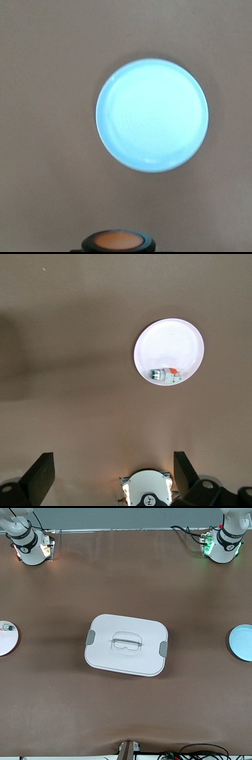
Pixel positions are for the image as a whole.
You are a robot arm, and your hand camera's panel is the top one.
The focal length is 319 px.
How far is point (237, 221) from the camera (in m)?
0.59
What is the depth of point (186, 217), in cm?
59.2
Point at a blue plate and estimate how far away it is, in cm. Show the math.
Location: (152, 116)
Edge pixels: (152, 58), (152, 172)
Size in pixels = 172 − 58 = 114 px
Real size ≈ 19.0 cm
Depth = focal length × real size ÷ size in pixels = 319 × 19.0 ÷ 114 = 53.2 cm
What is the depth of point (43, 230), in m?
0.62
